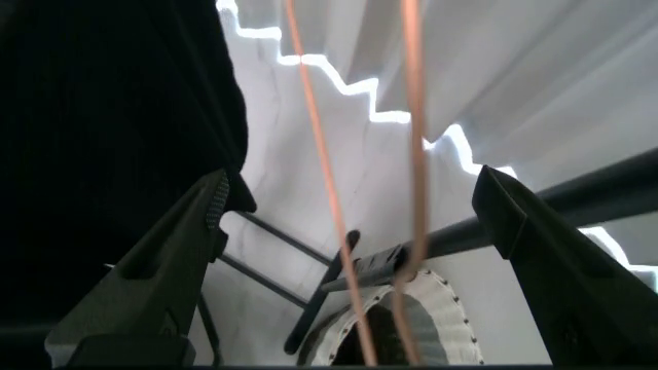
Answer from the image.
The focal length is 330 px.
<question>depth from camera for the spot at pixel <275, 191>
Tell me briefly.</question>
<answer>Around 1107 mm.</answer>
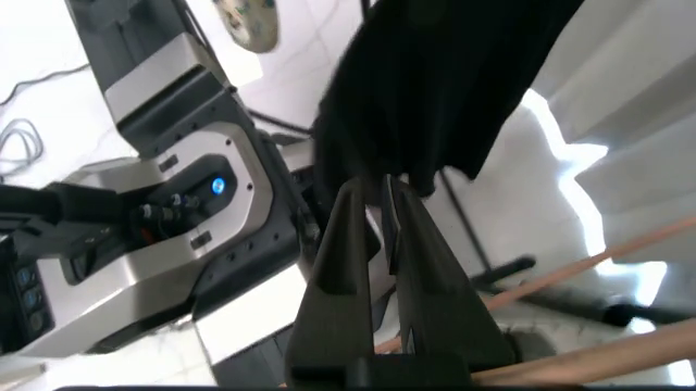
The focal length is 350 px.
<question>depth from camera for the spot at pixel <216, 207>
Tell me briefly.</question>
<answer>Around 430 mm.</answer>
